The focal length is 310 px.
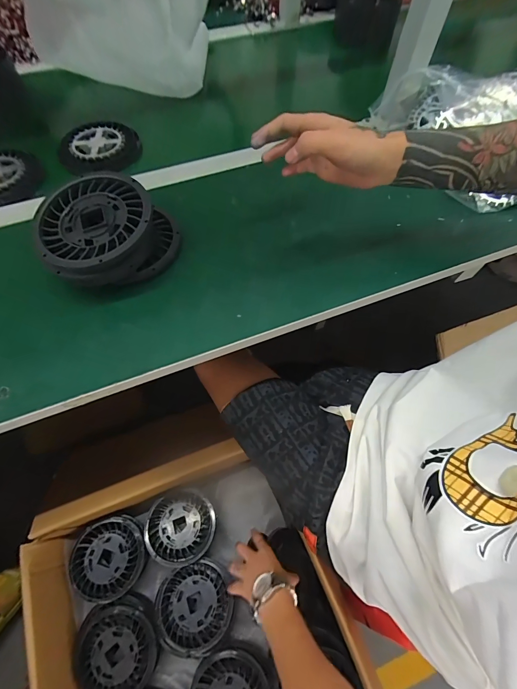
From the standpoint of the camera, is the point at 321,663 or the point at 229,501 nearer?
the point at 321,663

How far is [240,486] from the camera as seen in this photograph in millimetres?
705

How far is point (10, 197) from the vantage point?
0.476 meters

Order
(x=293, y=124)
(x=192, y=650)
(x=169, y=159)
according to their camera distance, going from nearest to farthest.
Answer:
(x=293, y=124) < (x=192, y=650) < (x=169, y=159)

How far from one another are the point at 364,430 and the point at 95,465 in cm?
107.7

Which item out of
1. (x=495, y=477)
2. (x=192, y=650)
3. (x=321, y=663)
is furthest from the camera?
(x=192, y=650)

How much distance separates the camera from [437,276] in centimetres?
41.7

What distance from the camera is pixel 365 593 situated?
1.316 ft

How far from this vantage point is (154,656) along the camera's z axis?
54.8 cm

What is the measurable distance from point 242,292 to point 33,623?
654mm

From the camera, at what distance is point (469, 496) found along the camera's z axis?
0.283 meters

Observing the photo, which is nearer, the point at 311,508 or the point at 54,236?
the point at 54,236

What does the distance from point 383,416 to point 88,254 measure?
1.358ft

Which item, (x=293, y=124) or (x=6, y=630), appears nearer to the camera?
(x=293, y=124)

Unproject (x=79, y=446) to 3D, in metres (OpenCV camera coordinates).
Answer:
(-0.638, 0.363, 1.113)

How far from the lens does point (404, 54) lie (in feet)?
1.780

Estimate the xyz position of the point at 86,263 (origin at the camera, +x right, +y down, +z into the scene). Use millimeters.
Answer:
(-184, -86, 334)

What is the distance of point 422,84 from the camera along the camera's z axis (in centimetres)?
51.9

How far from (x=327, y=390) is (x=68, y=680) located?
67.4 centimetres

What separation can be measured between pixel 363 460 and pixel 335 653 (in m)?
0.401

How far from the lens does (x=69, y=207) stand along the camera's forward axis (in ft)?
1.227

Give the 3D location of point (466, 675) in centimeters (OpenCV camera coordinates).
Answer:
(20.1, 32.0, 30.2)

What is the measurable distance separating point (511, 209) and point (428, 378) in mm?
293
